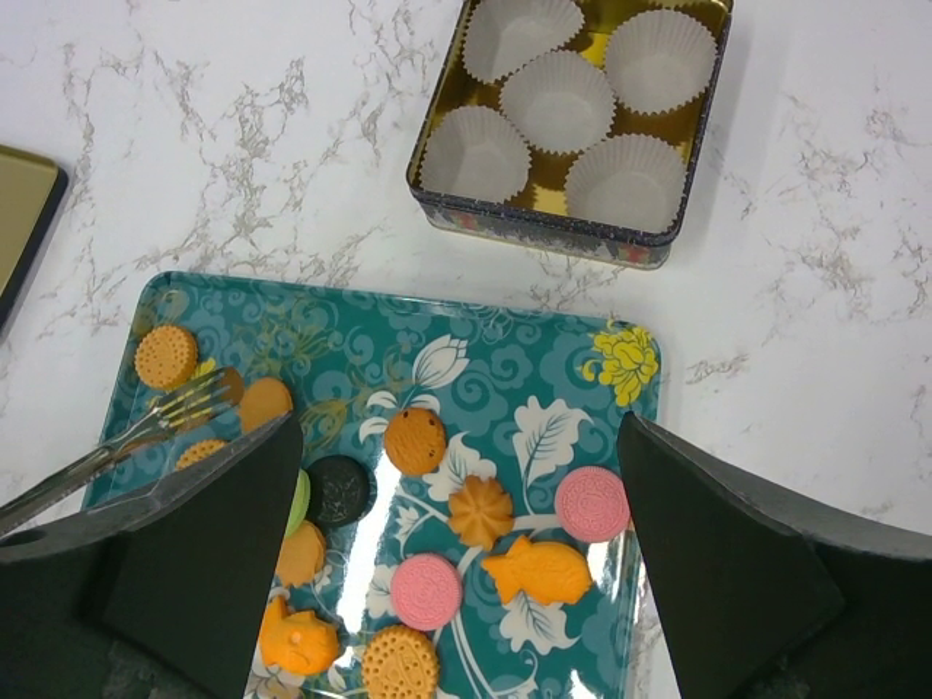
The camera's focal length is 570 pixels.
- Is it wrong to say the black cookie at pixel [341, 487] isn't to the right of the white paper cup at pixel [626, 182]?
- no
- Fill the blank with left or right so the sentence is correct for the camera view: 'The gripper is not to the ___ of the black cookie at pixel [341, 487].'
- left
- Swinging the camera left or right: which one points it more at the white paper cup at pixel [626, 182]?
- right
